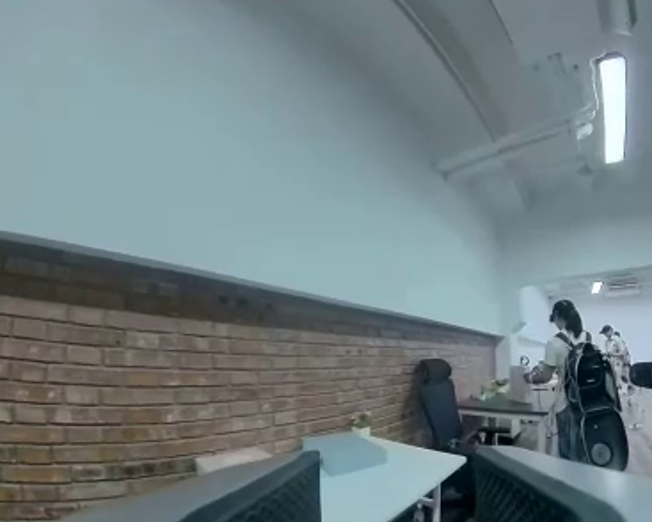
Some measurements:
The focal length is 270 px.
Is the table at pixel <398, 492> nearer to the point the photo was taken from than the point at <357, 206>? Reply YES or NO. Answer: YES
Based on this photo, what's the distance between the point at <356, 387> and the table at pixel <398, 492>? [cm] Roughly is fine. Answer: approx. 70 cm
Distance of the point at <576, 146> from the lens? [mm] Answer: approx. 1868 mm
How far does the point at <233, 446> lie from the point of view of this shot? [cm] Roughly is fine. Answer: approx. 86 cm
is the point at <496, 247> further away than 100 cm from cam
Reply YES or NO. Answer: YES
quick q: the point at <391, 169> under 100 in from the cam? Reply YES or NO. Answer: YES
